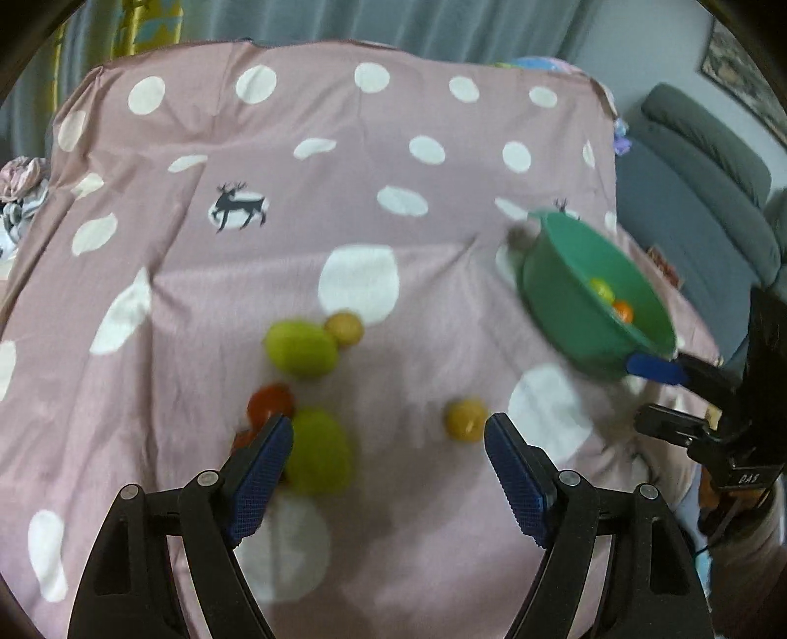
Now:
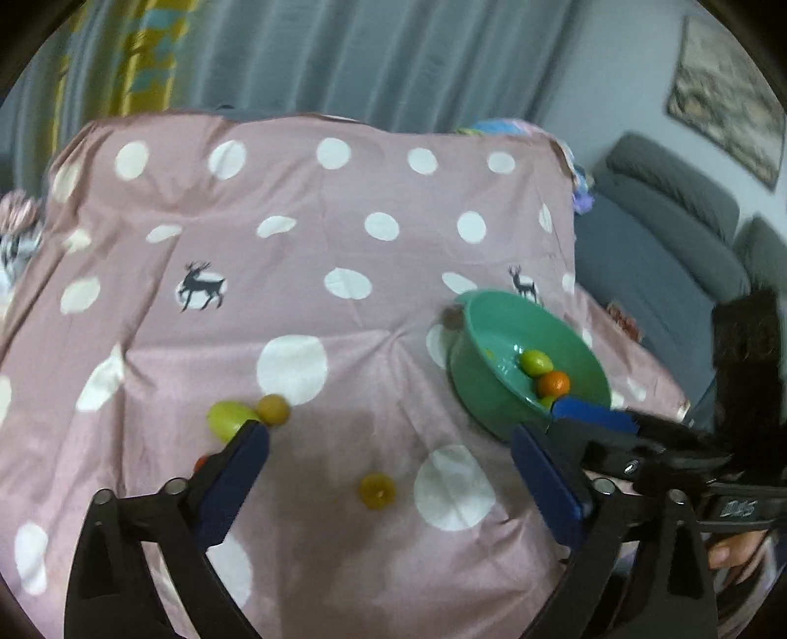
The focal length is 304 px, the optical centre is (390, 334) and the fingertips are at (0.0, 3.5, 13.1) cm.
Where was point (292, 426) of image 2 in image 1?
[366, 346]
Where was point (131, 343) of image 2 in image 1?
[160, 266]
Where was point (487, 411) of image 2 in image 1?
[573, 336]
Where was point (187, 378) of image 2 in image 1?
[232, 299]
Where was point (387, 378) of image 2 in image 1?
[467, 294]
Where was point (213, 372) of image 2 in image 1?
[265, 290]
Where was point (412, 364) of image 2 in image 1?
[492, 280]
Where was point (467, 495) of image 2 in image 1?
[564, 422]
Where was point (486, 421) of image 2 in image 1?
[569, 347]
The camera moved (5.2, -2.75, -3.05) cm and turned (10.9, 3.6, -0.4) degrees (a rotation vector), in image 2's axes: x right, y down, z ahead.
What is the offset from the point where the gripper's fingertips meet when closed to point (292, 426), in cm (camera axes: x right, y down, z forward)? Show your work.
In image 1: (366, 346)
Lens distortion: too large to triangulate
Estimated depth ≈ 24.0 cm
Right of the camera ≈ -8.3 cm
Down from the camera ≈ 7.7 cm
Offset = (right, down, depth) - fingertips = (-8.3, 7.7, 24.0) - (0.0, 3.5, 13.1) = (-8.3, 4.2, 10.9) cm
Would closing now pinch that exact spot? no
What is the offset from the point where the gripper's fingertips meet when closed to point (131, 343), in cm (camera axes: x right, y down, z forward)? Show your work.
In image 1: (160, 266)
Lens distortion: too large to triangulate
Estimated depth ≈ 20.7 cm
Right of the camera ≈ -24.3 cm
Down from the camera ≈ 0.8 cm
Offset = (right, down, depth) - fingertips = (-24.3, 0.8, 20.7) - (0.0, 3.5, 13.1) = (-24.3, -2.7, 7.6) cm
Would closing now pinch that exact spot? no
